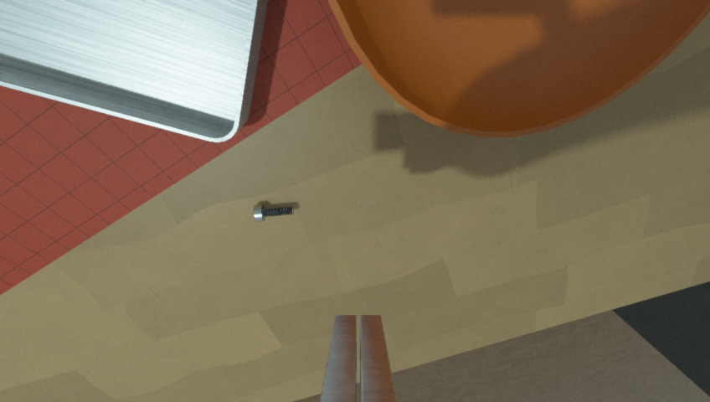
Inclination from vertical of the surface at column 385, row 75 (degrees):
21 deg
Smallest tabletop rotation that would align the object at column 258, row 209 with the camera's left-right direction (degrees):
2 deg
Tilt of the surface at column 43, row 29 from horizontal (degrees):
0 deg
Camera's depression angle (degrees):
61 deg
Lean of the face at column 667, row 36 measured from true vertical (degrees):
17 deg
